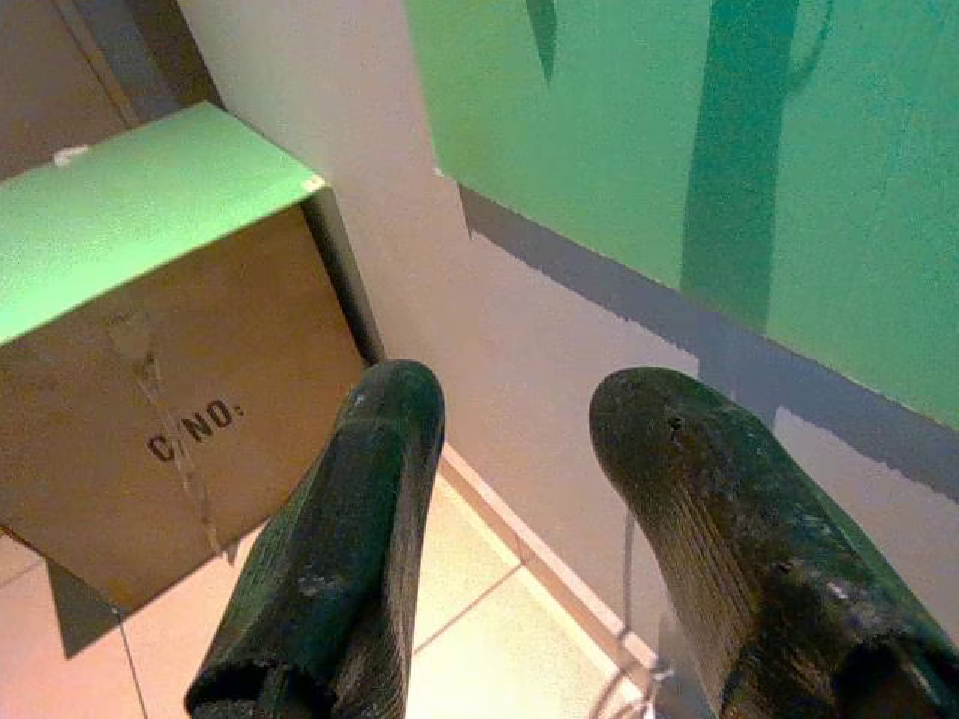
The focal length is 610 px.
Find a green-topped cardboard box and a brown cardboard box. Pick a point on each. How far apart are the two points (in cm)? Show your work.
Green-topped cardboard box: pixel (122, 243), depth ~ 69.6 cm
Brown cardboard box: pixel (244, 408), depth ~ 85.0 cm
Difference in the image plane ~ 22.0 cm
Depth difference = 85.0 - 69.6 = 15.4 cm
Distance = sqrt(difference in the image plane**2 + depth difference**2) = sqrt(22.0**2 + 15.4**2) = 26.9 cm
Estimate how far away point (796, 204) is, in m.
0.21
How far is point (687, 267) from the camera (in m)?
0.28
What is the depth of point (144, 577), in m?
0.91
